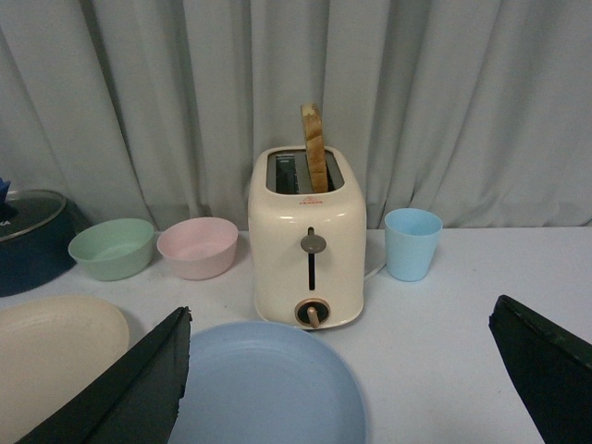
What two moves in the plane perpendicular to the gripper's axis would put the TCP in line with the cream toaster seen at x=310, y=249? Right by 0.2 in and down by 4.8 in.
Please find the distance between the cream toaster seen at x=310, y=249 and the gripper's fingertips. Roughly 9.6 in.
